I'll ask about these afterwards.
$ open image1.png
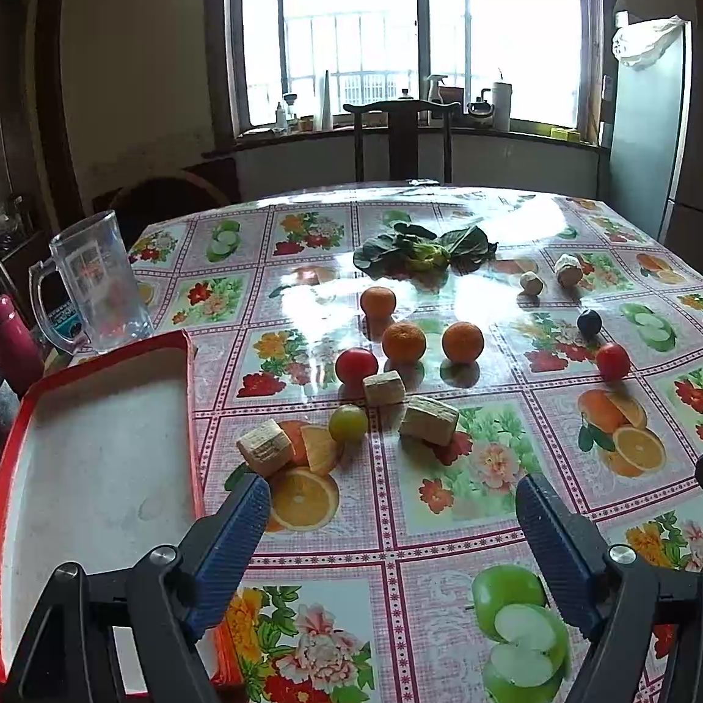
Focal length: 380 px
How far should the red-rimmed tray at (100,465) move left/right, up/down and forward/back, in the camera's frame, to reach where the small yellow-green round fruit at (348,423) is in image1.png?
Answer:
Right by 20.6 cm; up by 4.1 cm; forward by 1.5 cm
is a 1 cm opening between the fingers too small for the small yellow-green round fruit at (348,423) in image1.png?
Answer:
Yes
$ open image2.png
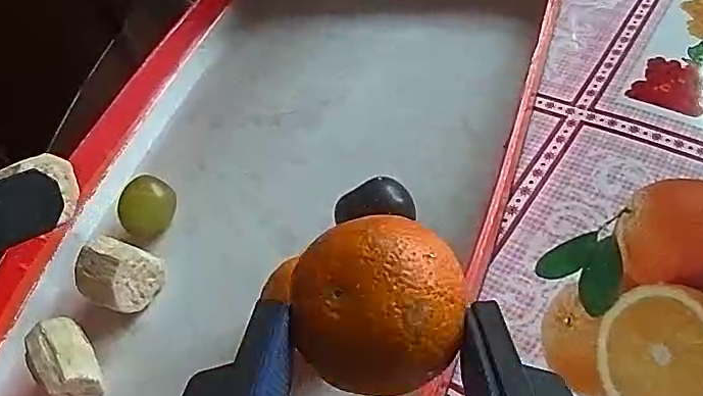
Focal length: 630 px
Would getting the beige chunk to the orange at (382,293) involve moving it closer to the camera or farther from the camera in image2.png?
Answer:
Closer
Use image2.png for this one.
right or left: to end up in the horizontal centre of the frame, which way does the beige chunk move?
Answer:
Right
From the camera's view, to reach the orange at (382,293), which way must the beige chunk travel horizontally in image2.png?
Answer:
Right
